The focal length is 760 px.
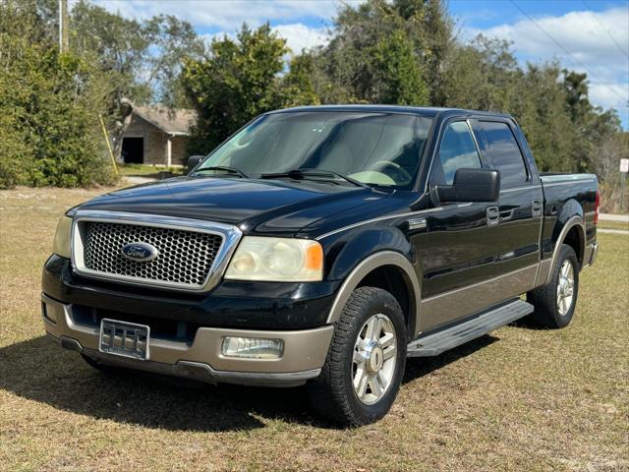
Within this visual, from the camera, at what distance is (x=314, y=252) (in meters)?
3.91

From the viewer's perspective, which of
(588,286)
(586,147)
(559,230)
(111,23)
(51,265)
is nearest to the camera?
(51,265)

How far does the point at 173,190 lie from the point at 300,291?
121 cm

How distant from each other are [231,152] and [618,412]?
3.20 metres

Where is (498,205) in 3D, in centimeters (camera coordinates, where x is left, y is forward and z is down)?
(-139, 574, -23)

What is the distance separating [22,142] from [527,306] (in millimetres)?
16263

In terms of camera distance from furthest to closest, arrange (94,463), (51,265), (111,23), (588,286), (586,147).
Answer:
(586,147) > (111,23) > (588,286) > (51,265) > (94,463)

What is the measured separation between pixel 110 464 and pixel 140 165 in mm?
46053

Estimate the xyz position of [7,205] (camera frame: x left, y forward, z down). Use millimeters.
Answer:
(6578, 16312, -663)

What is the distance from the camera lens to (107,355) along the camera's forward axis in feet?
13.4

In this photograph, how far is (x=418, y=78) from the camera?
36.5 meters

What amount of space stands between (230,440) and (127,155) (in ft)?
168

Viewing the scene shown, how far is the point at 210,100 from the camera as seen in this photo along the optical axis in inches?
1243

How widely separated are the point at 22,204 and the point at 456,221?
45.1ft

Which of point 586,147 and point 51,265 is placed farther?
point 586,147

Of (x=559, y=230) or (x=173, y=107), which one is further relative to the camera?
(x=173, y=107)

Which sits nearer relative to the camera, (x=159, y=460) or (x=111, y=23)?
(x=159, y=460)

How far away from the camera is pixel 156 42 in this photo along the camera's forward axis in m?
56.9

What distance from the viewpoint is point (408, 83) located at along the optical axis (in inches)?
1422

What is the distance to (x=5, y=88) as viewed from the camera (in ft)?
61.6

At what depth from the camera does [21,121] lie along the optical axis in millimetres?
19531

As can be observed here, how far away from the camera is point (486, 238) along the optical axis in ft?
18.2

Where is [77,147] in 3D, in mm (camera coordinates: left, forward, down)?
(6486, 20812, -2430)
